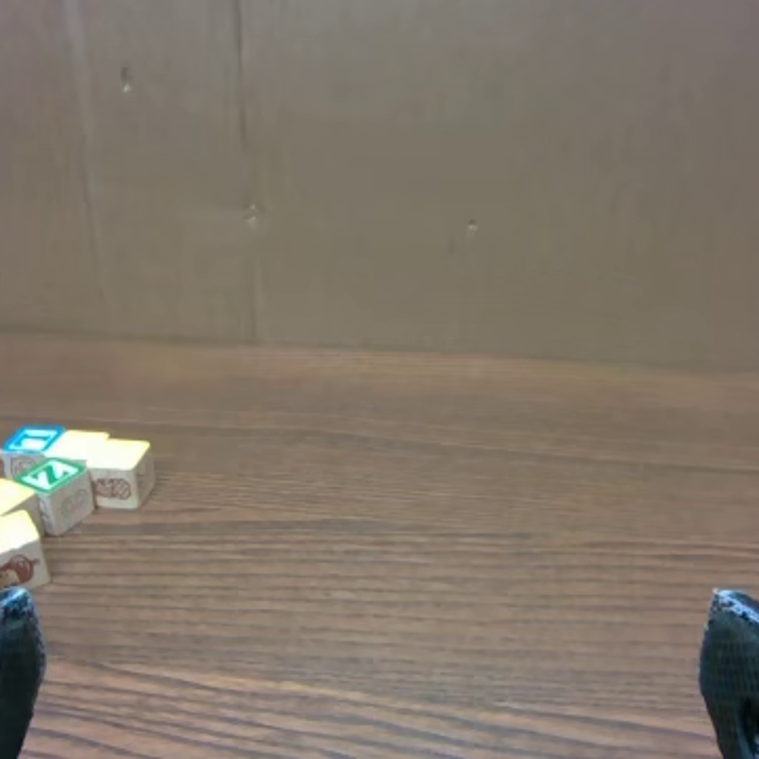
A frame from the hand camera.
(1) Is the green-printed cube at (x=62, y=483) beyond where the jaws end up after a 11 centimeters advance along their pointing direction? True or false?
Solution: true
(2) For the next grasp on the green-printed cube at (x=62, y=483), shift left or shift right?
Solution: left
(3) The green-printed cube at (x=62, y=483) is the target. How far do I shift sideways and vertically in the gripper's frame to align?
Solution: left 17.7 centimeters, then down 14.7 centimeters
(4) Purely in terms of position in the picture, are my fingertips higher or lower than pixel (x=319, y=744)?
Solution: higher
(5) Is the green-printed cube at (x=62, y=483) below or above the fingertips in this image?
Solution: above
